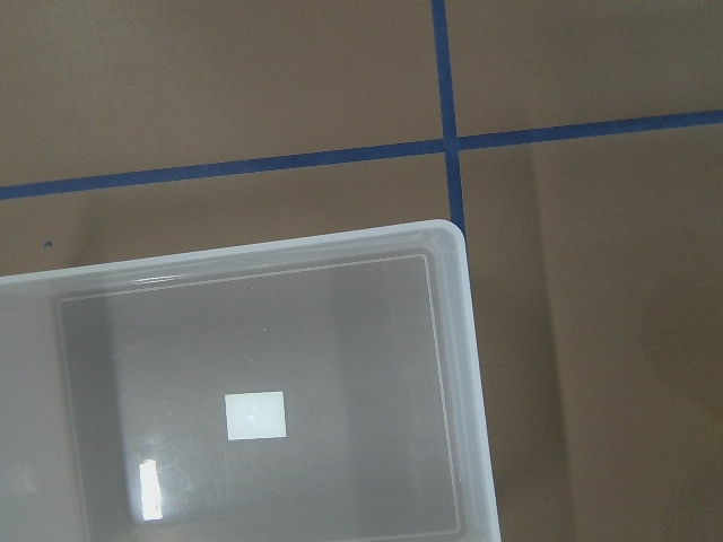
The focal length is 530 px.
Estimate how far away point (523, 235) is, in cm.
38.2
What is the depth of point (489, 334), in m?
0.384
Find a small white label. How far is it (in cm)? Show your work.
Location: (254, 414)
Opposite edges: (226, 417), (283, 414)
Size in the image = √((283 − 226)² + (417 − 414)²) = 57 px
Real size ≈ 4.4 cm
Distance = focal length × real size / size in the image = 530 × 4.4 / 57 = 40.9 cm
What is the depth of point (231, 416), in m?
0.395
